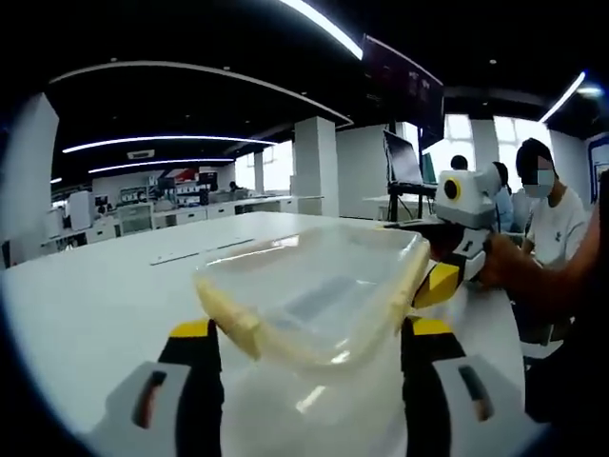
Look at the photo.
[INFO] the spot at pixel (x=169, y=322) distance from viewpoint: 0.162 metres
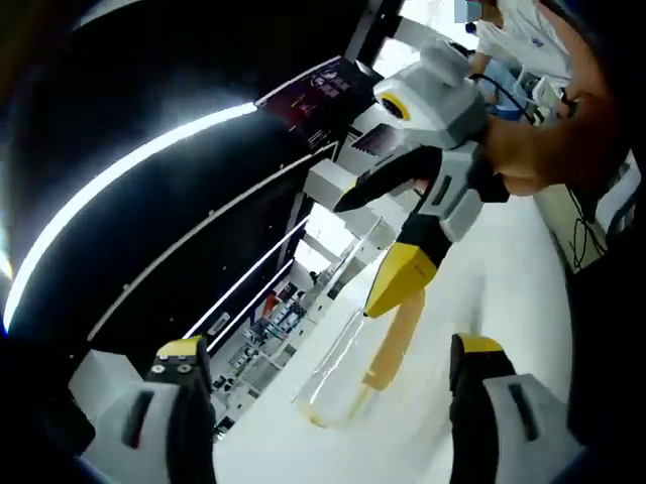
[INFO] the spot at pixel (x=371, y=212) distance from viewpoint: 4.303 metres
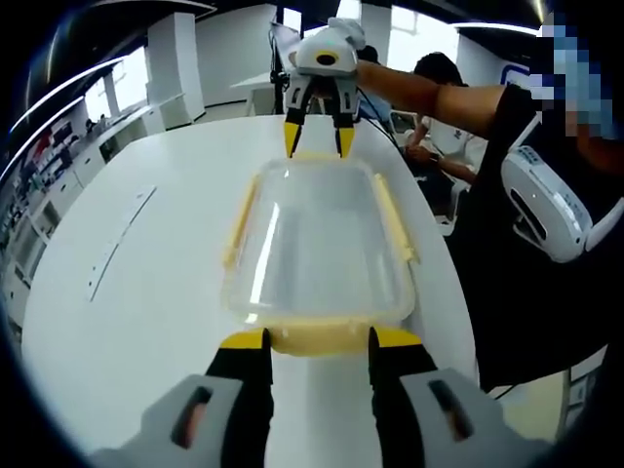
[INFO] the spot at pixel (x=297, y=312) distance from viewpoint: 0.182 metres
